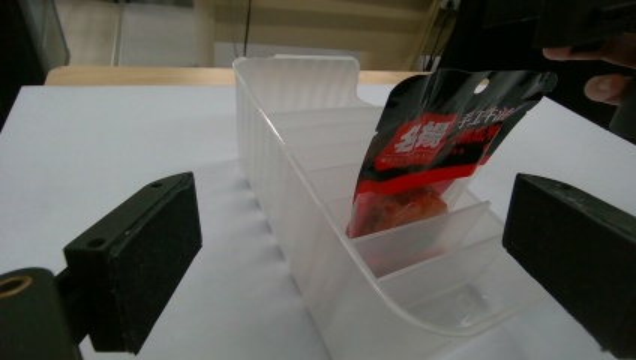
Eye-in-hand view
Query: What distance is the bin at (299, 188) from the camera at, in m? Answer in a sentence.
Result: As far as I can tell, the bin at (299, 188) is 0.159 m from the camera.
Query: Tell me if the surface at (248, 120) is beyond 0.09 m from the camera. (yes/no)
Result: Yes.
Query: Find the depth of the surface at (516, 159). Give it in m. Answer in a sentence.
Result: The distance between the lens and the surface at (516, 159) is 0.407 m.
